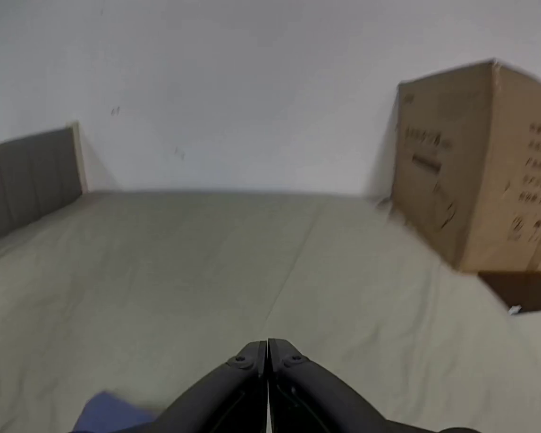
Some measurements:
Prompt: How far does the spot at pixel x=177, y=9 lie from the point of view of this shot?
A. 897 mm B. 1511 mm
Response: A.

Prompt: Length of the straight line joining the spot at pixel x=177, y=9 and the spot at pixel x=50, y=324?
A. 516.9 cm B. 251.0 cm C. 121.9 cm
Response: C.

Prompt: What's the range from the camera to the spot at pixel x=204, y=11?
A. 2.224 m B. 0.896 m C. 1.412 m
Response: B.

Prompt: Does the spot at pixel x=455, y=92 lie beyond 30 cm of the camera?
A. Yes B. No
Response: A.

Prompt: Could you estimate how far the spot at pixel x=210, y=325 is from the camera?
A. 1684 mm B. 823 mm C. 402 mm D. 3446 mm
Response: C.

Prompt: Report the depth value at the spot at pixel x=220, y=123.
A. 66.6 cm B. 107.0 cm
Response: B.

